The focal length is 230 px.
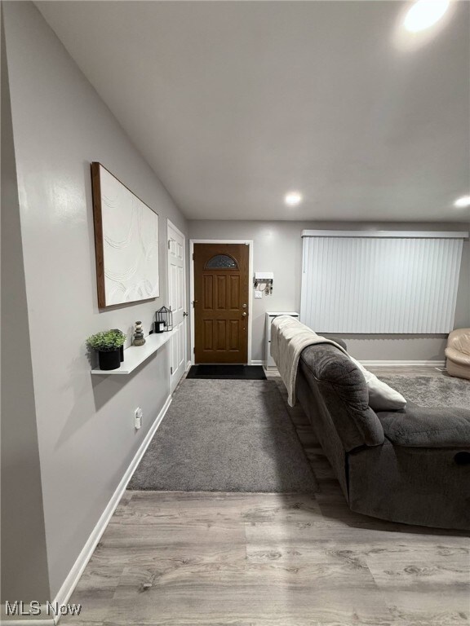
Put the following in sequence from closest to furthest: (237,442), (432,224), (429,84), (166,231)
(429,84) → (237,442) → (166,231) → (432,224)

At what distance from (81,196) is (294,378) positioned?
5.67 feet

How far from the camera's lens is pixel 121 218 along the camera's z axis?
1.45 meters

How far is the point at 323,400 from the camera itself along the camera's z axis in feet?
4.27

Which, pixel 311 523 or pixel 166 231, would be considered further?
pixel 166 231

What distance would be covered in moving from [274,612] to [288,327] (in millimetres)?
1778

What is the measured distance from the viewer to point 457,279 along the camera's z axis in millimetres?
3809

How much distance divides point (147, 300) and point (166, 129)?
4.12ft

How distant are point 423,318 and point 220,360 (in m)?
3.53

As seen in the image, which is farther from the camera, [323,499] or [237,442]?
[237,442]

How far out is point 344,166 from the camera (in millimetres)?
2020

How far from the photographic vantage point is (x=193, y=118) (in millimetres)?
1443

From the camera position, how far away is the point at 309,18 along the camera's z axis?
2.88 ft

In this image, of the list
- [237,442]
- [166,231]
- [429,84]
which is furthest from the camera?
[166,231]

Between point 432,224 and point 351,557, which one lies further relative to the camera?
point 432,224

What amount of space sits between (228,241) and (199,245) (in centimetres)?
47

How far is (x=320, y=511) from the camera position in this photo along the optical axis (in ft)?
4.62

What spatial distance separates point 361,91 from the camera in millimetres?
1229

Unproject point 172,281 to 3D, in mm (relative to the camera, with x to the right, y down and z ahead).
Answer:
(-773, -389, 2844)

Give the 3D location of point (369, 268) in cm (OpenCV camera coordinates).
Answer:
(222, -74, 380)

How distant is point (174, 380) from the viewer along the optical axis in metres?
2.95

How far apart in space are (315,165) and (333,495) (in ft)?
8.33

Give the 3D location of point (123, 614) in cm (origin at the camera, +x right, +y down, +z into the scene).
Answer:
(-46, 126, 96)
